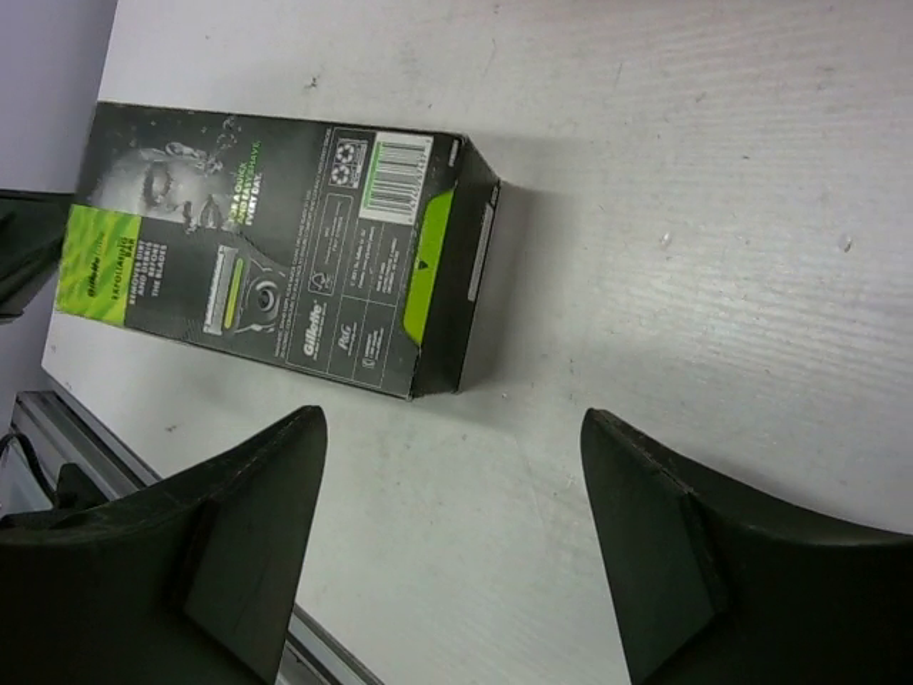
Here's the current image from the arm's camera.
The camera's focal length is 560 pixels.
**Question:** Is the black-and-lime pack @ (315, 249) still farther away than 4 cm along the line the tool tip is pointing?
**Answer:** yes

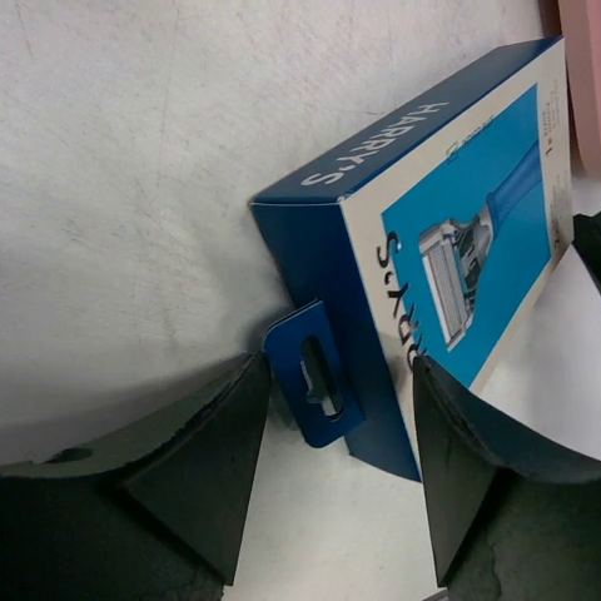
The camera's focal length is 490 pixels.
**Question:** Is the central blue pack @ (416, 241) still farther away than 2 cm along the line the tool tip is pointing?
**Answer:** yes

